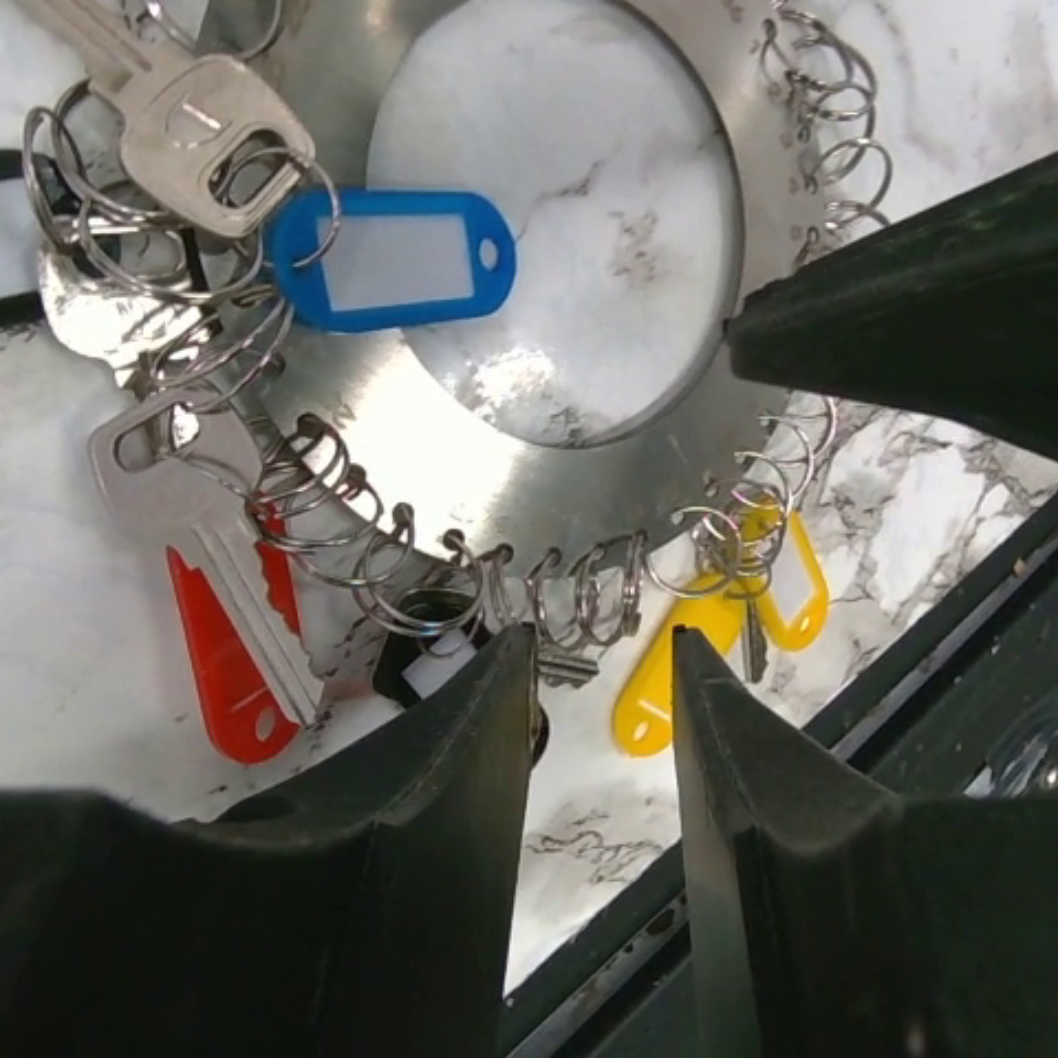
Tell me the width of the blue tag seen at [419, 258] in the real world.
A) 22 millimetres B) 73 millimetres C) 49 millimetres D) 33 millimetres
A
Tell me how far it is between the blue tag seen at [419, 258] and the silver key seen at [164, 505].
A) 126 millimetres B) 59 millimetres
B
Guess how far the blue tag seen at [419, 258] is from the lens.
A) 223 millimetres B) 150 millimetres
B
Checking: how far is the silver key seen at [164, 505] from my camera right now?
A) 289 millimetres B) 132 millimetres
B
